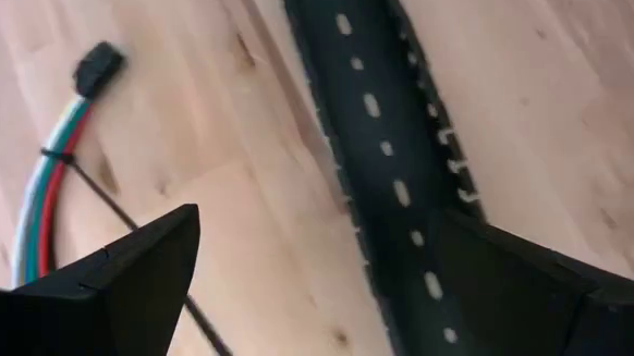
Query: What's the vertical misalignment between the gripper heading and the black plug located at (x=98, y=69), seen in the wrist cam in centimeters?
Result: up by 3.6 centimeters
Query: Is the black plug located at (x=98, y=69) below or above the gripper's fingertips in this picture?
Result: above
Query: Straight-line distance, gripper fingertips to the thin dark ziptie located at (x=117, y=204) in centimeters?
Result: 16.8 centimeters
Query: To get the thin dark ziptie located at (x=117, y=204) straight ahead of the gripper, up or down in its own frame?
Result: down
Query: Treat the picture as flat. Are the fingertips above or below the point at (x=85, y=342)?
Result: above
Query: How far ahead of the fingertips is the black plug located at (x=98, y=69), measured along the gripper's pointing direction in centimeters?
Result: 13.4 centimeters
